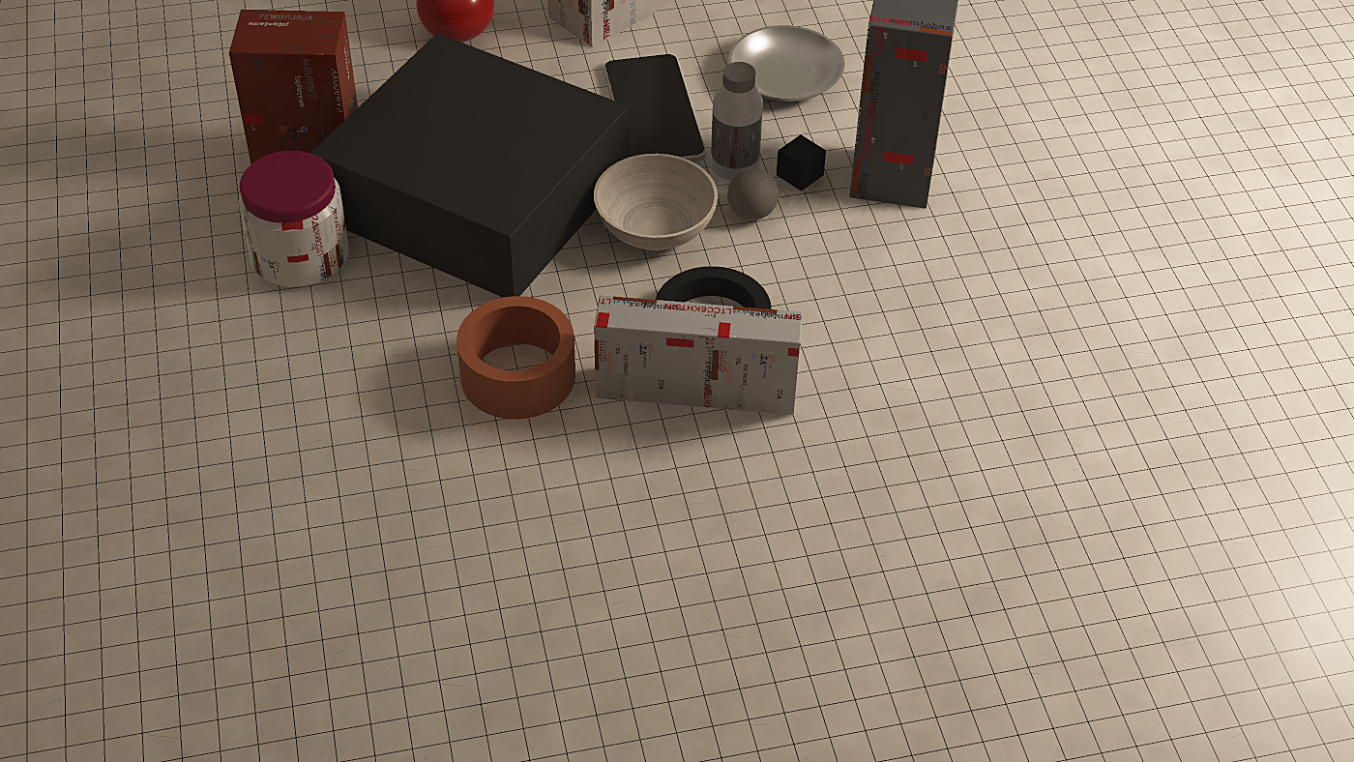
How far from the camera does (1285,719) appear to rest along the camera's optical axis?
146.0cm

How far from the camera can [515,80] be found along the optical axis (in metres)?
1.82

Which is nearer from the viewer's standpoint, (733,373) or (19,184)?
(733,373)

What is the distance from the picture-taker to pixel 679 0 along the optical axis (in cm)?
204.4

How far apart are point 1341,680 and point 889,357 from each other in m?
0.46

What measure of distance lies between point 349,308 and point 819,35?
0.58 meters

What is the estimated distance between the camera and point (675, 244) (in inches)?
69.21

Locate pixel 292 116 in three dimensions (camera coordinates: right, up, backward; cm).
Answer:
(-35.4, 24.4, -178.1)

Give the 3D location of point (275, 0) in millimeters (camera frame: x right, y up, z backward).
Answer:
(-423, 400, -2034)

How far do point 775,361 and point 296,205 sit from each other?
442 millimetres

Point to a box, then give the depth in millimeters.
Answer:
(901, 100), 1743 millimeters

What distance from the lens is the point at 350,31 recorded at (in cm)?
200.1

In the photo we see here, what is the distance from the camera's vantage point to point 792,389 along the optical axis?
1.63 meters

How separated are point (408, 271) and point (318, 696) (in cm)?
45.7

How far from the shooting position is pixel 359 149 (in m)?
1.75

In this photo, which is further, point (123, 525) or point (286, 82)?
point (286, 82)

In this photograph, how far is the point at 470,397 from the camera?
1.66 meters

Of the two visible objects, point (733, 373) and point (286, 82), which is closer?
point (733, 373)
